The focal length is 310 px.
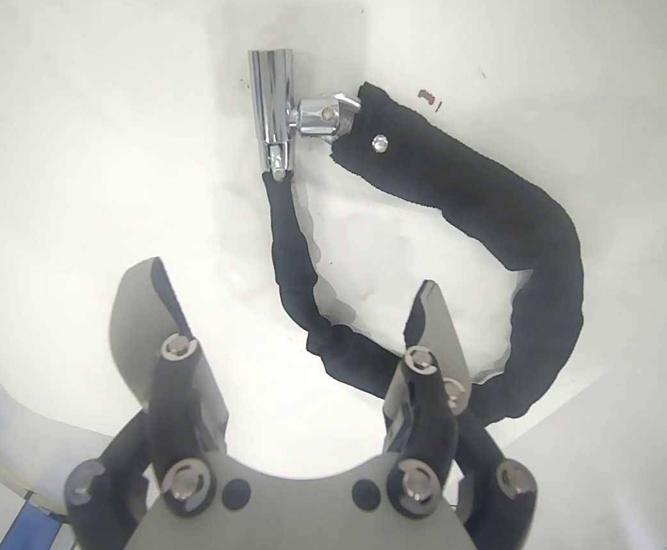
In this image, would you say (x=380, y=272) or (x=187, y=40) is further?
(x=380, y=272)

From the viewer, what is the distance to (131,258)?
22.2 cm

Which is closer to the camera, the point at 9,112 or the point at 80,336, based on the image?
the point at 9,112

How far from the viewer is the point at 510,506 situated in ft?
0.234

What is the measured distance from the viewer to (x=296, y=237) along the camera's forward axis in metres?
0.180

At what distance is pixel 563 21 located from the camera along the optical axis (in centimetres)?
12.3

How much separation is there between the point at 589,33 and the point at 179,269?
265 mm

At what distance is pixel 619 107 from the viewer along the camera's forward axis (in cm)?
14.0

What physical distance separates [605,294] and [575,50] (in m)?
0.147

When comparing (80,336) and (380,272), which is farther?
(80,336)

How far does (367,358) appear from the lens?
23.4cm

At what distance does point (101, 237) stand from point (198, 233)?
80mm

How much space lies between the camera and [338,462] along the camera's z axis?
1.355ft

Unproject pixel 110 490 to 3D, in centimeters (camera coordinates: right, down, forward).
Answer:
(-5.3, 5.1, 6.4)

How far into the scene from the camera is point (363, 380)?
0.241 m

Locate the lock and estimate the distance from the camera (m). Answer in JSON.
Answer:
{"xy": [543, 244], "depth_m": 0.162}

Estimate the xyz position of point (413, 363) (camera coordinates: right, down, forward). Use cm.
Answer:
(2.4, 2.7, 9.4)

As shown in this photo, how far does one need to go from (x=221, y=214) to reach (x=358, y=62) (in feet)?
0.376
